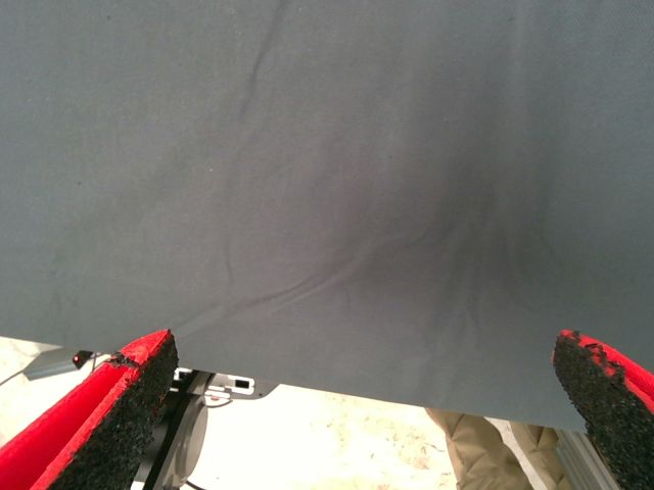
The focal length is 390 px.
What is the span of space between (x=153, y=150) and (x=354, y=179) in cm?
11.8

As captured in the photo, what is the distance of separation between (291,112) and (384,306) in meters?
0.138

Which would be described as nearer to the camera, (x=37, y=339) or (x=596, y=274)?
(x=596, y=274)

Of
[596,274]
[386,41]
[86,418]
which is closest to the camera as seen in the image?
[86,418]

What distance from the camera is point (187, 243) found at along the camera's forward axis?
0.826ft

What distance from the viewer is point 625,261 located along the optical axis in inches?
9.58

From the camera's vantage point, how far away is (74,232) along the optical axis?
0.824 feet

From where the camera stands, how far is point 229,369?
0.297 metres

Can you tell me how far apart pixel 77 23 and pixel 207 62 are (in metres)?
0.069

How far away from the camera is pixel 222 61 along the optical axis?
20.6cm

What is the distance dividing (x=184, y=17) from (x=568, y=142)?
0.216 m

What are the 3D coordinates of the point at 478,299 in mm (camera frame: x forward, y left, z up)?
(259, -97, -40)

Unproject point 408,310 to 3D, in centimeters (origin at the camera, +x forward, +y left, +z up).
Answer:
(26.6, -5.1, -4.8)

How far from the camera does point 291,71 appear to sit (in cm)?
20.7

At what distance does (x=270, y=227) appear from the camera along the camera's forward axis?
0.803ft

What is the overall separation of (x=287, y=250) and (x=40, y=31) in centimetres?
17.6

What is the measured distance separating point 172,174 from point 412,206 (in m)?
0.144

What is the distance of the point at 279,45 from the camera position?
0.202 m

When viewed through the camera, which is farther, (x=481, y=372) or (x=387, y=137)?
(x=481, y=372)

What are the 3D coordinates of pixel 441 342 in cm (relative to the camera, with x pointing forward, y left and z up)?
(27.5, -7.7, -7.2)

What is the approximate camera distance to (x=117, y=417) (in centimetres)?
7.0

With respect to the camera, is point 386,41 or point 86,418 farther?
point 386,41

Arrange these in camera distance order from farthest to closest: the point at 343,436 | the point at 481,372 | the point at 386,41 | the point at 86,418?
1. the point at 343,436
2. the point at 481,372
3. the point at 386,41
4. the point at 86,418
